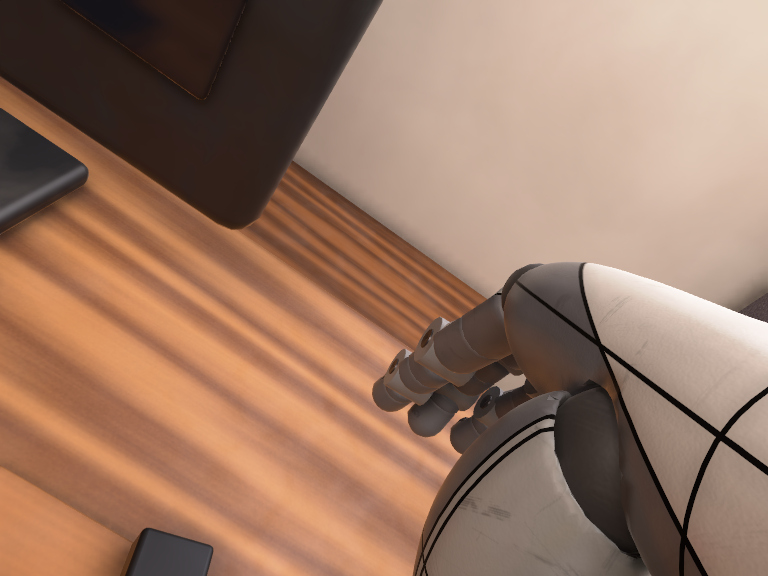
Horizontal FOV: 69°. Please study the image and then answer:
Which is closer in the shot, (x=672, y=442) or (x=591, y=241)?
(x=672, y=442)

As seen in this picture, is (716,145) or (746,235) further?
(746,235)

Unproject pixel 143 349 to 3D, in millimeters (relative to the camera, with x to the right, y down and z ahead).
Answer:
(-150, 38, 351)

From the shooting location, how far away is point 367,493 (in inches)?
14.66

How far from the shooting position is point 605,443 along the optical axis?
0.078 meters

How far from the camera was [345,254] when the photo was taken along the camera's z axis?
3.293 ft

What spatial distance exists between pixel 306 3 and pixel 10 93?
1.129 ft

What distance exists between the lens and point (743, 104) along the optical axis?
2.813 ft

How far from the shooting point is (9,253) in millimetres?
344

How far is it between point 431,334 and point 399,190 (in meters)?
0.924

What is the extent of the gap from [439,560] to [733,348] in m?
0.054

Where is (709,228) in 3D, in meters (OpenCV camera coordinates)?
(0.562, -0.103, 0.973)

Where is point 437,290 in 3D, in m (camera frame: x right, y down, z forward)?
(0.103, 0.005, 1.089)

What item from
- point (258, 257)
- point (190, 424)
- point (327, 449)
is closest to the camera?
point (190, 424)

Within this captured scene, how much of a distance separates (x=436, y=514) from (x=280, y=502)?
267mm

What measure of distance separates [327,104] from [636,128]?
20.86 inches

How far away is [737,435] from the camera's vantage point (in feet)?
0.198

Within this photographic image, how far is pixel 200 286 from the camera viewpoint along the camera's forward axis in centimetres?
40.8

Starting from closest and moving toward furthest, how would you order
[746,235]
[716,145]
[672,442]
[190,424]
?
1. [672,442]
2. [190,424]
3. [716,145]
4. [746,235]

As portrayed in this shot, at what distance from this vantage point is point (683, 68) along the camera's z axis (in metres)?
0.851

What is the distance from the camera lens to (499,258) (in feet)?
3.639

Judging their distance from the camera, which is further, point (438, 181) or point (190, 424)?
point (438, 181)

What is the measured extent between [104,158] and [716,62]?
84.8 cm
